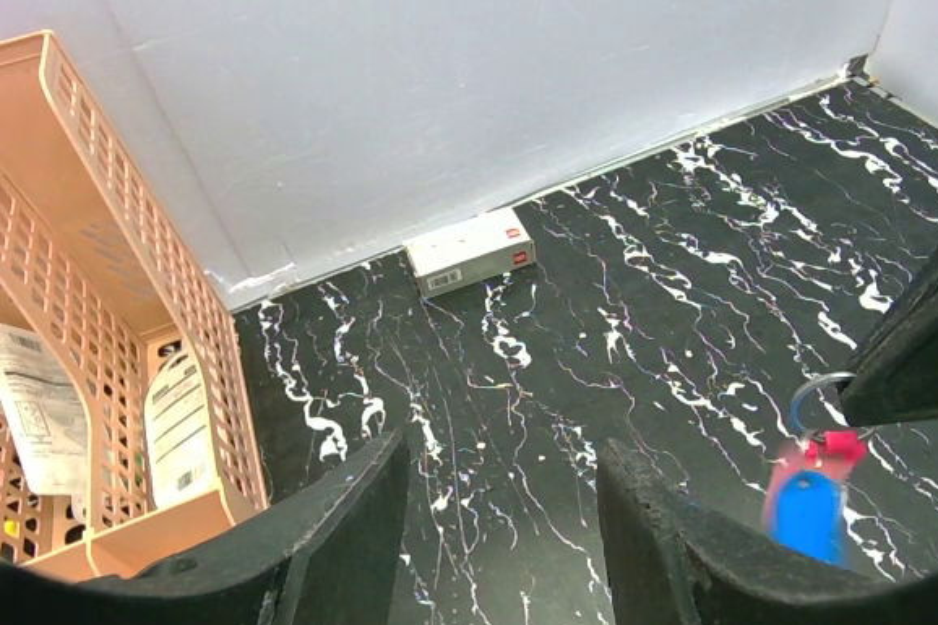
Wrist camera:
How long do you think the small white box is?
=> 11.2 cm end to end.
Give me the width of the small white box, please.
=> Approximately 5.9 cm.
